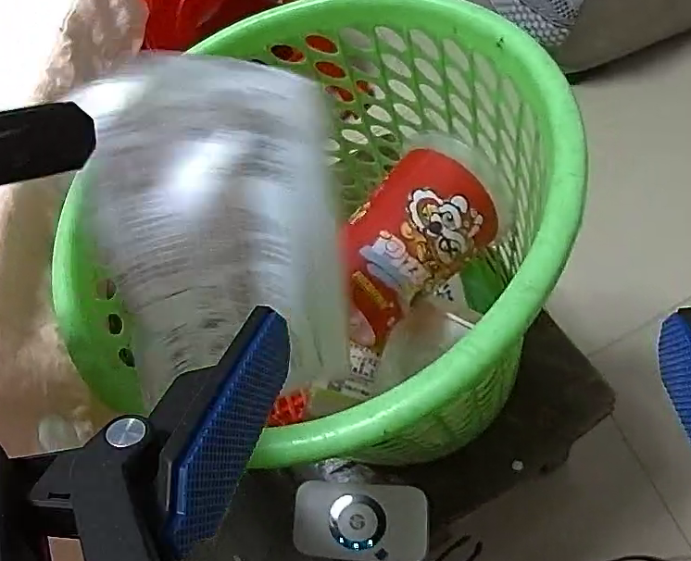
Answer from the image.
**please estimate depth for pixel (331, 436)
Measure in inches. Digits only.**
7.4

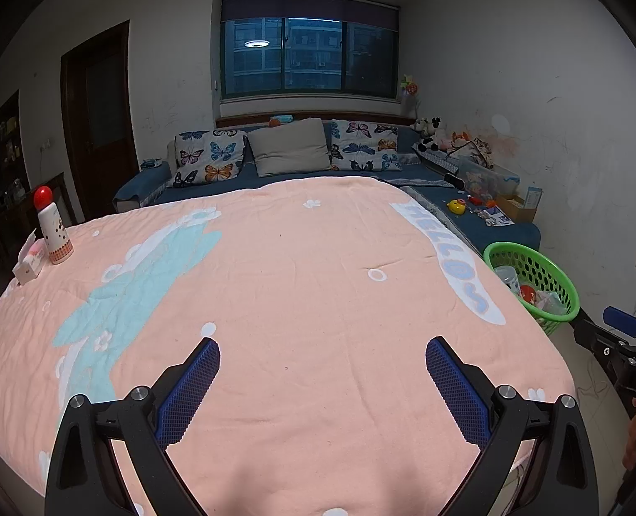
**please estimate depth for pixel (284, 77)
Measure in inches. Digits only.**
89.4

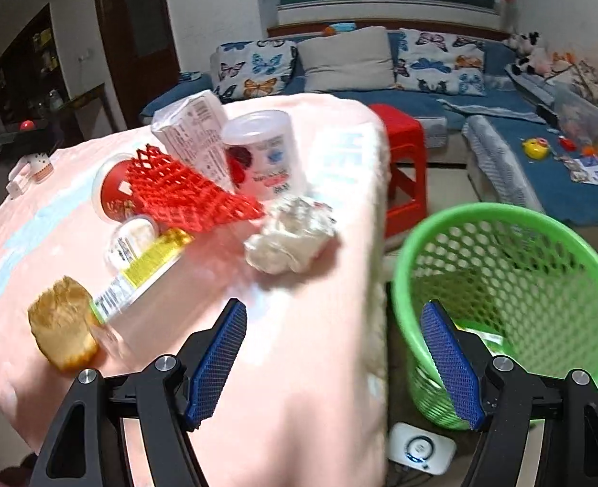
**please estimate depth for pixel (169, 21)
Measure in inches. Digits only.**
66.6

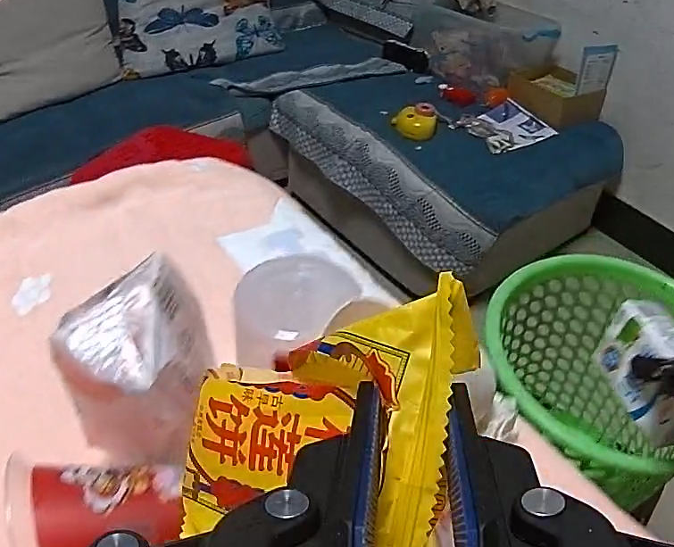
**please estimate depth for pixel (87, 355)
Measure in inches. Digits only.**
9.0

